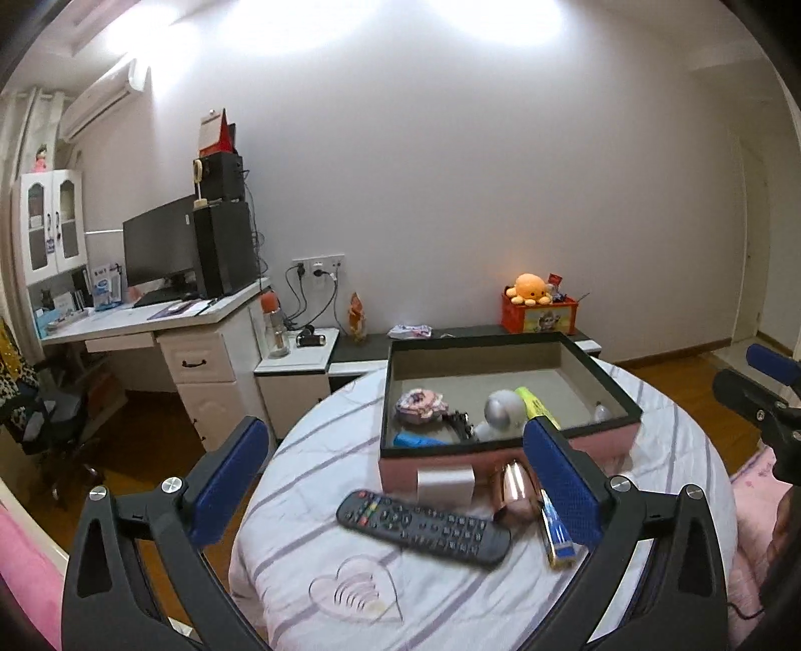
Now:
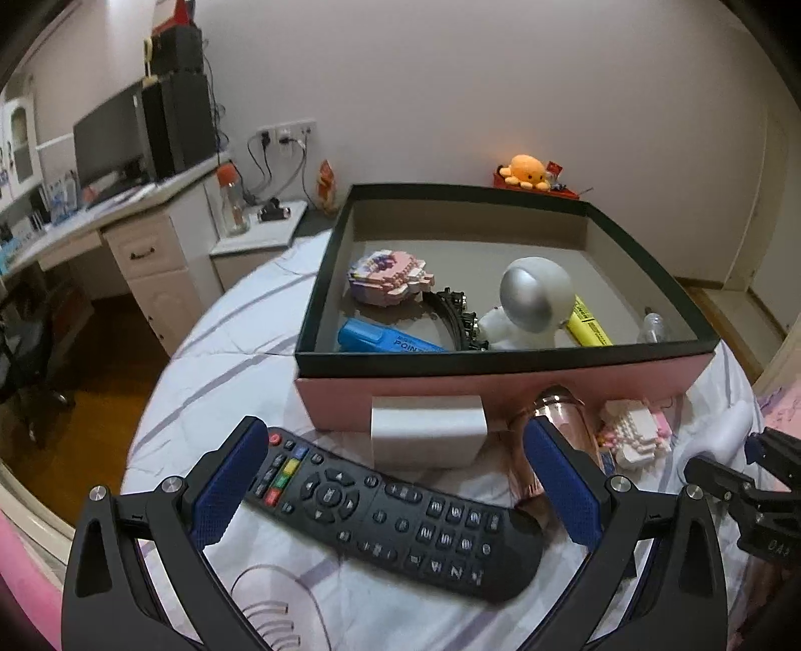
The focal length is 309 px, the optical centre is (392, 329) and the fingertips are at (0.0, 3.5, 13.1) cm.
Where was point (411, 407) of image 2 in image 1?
[437, 471]
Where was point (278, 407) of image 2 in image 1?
[361, 480]
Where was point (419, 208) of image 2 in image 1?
[438, 355]
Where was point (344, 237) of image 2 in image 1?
[391, 381]
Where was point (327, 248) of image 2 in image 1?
[386, 394]
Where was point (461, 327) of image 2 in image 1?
[464, 433]
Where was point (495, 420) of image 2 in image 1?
[480, 478]
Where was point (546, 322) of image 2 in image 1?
[508, 426]
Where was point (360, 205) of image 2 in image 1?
[398, 354]
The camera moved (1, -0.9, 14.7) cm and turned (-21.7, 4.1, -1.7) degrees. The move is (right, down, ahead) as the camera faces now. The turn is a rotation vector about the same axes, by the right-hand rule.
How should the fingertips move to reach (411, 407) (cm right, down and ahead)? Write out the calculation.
Same point in image 1: (437, 471)
Lens distortion: too large to triangulate
Depth ≈ 12.8 cm
Right of the camera = (x − centre x) × depth ÷ focal length = (411 − 392) × 12.8 ÷ 309 = 0.8 cm
Down from the camera = (y − centre y) × depth ÷ focal length = (407 − 329) × 12.8 ÷ 309 = 3.2 cm
From the fingertips = (right, down, depth) − fingertips = (0.8, 3.2, 12.8) − (0.0, 3.5, 13.1) = (0.8, -0.3, -0.3) cm
Between the fingers? yes
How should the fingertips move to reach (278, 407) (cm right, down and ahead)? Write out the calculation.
Same point in image 1: (361, 480)
Lens distortion: too large to triangulate
Depth ≈ 16.4 cm
Right of the camera ≈ -6.5 cm
Down from the camera ≈ 4.5 cm
From the fingertips = (right, down, depth) − fingertips = (-6.5, 4.5, 16.4) − (0.0, 3.5, 13.1) = (-6.5, 1.0, 3.3) cm
Between the fingers? no
